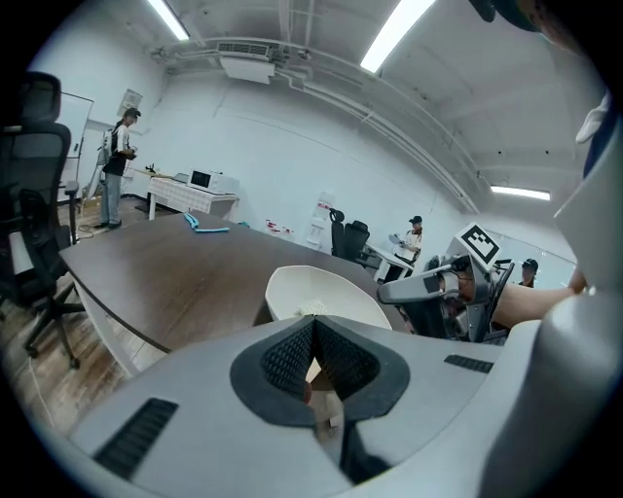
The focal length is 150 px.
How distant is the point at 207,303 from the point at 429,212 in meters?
4.622

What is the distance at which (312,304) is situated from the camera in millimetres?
418

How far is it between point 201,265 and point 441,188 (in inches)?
201.66

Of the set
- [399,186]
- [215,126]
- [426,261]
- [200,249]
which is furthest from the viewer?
[426,261]

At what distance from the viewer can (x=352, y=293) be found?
450 mm

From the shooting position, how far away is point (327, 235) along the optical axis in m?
2.826

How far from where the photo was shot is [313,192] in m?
2.754

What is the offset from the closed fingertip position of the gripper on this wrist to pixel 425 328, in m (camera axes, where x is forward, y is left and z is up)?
(0.051, -0.149, -0.065)

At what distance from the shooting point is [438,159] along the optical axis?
2609mm

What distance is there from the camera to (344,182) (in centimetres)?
279.9

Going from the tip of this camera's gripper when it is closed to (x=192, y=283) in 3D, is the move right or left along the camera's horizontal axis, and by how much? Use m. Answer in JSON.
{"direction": "left", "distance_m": 0.326}

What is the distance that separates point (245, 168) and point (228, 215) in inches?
37.35

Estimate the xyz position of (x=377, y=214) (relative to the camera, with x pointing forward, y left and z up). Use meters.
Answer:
(3.057, -1.381, 0.662)

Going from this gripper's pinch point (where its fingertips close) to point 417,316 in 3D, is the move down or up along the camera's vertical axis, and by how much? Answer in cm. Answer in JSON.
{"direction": "down", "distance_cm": 4.8}

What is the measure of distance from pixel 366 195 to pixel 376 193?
0.253 m

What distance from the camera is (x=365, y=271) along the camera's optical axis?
1.001 metres

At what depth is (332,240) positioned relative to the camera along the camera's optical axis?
1610 mm

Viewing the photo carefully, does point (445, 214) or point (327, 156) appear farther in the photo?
point (445, 214)

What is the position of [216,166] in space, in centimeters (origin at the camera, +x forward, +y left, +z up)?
(234.7, 188.8, 150.7)

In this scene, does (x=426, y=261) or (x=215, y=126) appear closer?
(x=215, y=126)

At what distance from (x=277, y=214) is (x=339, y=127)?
7.165ft

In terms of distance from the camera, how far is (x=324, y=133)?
2521 mm

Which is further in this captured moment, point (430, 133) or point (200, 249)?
point (430, 133)

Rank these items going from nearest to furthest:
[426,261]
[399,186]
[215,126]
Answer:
[215,126] → [399,186] → [426,261]

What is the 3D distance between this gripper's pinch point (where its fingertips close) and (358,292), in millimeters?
372

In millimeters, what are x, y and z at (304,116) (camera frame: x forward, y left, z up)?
(2372, 200, 2554)

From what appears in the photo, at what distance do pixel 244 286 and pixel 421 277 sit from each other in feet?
1.396
